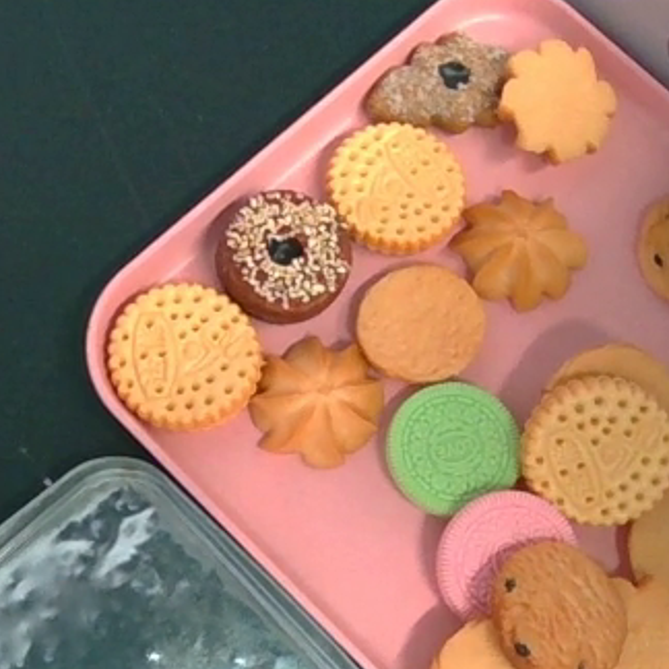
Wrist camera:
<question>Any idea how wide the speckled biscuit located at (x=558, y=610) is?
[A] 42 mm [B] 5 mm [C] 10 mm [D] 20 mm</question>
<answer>A</answer>
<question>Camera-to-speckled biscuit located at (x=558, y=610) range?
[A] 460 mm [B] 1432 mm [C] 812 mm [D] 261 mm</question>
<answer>D</answer>
